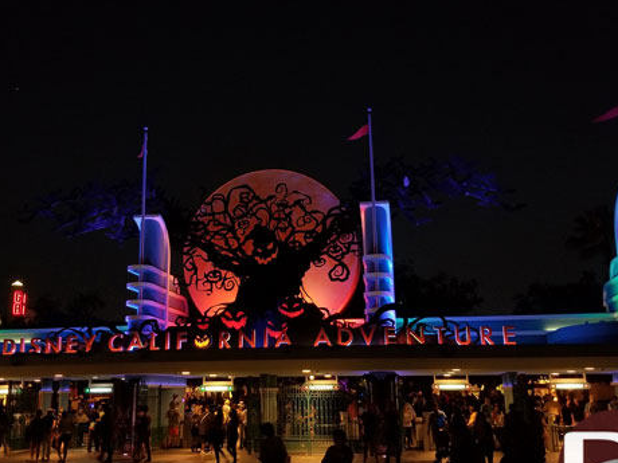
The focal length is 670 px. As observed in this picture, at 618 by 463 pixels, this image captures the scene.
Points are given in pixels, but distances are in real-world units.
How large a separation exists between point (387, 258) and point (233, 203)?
777cm

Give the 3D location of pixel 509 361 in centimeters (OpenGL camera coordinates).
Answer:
(685, -445, -2332)

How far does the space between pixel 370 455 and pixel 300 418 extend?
2913 millimetres

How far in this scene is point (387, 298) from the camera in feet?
91.0

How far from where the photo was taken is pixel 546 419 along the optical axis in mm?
27606

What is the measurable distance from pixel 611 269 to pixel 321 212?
1245 cm

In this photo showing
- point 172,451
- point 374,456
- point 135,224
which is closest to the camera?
point 374,456

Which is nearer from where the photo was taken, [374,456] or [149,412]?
[374,456]

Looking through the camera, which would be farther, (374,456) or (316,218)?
(316,218)

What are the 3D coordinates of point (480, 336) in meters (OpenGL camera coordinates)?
(6.44, -3.95, -25.67)

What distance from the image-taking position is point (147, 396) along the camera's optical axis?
26.1m

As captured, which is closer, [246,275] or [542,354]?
[542,354]

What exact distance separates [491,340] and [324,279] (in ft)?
26.1

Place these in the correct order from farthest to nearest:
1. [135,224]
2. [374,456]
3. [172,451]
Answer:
[135,224], [172,451], [374,456]

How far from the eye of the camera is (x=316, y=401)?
24440 mm

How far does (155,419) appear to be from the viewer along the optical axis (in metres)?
27.6

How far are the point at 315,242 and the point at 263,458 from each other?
19.3m

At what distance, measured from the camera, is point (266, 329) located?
25.4m

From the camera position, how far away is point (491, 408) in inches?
1069

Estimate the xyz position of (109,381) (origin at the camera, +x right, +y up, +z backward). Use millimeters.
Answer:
(-9105, -6869, -30320)

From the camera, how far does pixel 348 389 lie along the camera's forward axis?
2666cm

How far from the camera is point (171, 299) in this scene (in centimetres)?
3088

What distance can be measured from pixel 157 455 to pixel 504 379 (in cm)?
1330
